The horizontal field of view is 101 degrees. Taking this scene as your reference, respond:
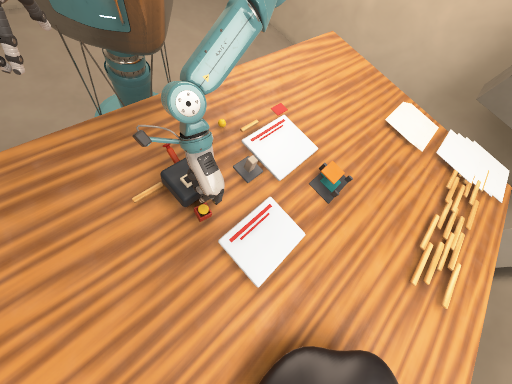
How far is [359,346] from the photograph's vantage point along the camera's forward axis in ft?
1.716

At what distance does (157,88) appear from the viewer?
1619mm

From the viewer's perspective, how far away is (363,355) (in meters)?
0.420

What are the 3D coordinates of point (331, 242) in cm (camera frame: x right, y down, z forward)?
(22.1, 14.8, 62.2)

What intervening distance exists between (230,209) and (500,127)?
2.289m

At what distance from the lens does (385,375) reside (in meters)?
0.403

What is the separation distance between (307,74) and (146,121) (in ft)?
2.319

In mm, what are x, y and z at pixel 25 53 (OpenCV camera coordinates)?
(-1554, -934, 1433)

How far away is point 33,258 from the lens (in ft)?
1.380

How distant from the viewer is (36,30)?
5.029ft

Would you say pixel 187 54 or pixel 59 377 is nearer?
pixel 59 377

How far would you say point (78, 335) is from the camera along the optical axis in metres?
0.393

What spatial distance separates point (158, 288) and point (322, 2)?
8.656ft

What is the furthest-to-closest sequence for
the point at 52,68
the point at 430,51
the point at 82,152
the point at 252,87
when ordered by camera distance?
the point at 430,51
the point at 52,68
the point at 252,87
the point at 82,152

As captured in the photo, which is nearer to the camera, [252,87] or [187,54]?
[252,87]

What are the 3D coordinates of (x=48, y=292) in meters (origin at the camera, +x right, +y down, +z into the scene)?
(-0.396, 0.192, 0.406)

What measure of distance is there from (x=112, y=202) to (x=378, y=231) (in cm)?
76.5

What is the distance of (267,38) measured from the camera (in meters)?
2.312

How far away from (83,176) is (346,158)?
802mm

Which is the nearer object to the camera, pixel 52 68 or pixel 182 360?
pixel 182 360

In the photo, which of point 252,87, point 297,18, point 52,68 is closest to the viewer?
point 252,87

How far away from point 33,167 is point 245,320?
1.957 ft

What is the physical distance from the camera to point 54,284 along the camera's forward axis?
0.413 metres
